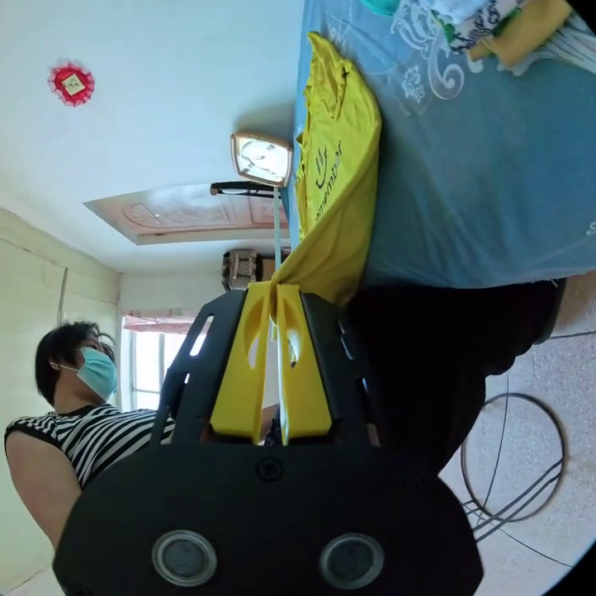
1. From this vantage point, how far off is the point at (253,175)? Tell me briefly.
Approximately 5.7 feet.
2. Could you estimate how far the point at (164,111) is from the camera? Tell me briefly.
Maybe 3.4 feet.
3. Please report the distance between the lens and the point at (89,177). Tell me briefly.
Around 4.6 feet.
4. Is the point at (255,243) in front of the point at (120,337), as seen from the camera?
yes
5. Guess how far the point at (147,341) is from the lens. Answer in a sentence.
That's 13.8 feet.
